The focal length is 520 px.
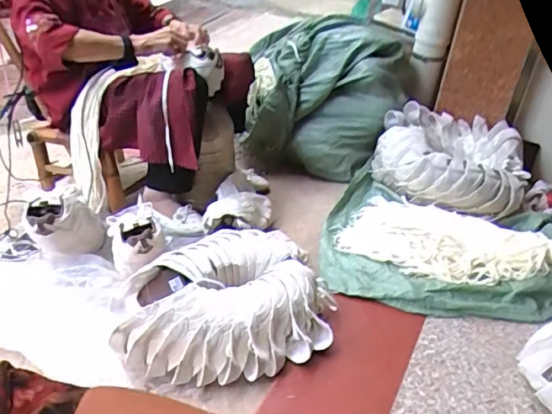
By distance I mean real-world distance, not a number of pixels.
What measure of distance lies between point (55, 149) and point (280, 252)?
0.967 metres

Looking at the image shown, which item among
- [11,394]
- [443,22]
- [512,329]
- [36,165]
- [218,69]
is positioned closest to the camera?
[11,394]

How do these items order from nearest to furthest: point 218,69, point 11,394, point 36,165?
point 11,394, point 218,69, point 36,165

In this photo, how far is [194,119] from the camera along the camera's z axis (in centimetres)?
134.4

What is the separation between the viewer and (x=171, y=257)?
1.206 metres

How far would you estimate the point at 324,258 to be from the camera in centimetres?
131.2

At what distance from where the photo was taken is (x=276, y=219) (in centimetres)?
153.3

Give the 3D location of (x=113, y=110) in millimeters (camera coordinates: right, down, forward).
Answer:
(-418, -247, 1340)

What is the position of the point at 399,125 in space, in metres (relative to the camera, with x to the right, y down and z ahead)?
(0.356, -0.235, 1.508)

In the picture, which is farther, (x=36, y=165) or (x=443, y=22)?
(x=36, y=165)

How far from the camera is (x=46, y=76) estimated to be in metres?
1.586

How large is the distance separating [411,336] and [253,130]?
0.847 m

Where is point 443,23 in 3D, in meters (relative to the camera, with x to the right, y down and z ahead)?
(0.497, -0.544, 1.551)

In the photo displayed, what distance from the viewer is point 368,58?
4.987ft

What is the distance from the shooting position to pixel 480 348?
110.9cm

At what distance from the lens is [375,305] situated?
1.189 m

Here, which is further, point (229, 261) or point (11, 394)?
point (229, 261)

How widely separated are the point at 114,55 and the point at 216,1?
1.340m

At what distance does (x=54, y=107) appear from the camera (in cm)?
151.0

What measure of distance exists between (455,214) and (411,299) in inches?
12.80

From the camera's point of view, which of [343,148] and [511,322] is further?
[343,148]

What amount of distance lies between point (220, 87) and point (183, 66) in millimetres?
111

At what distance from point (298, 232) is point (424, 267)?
0.407 metres
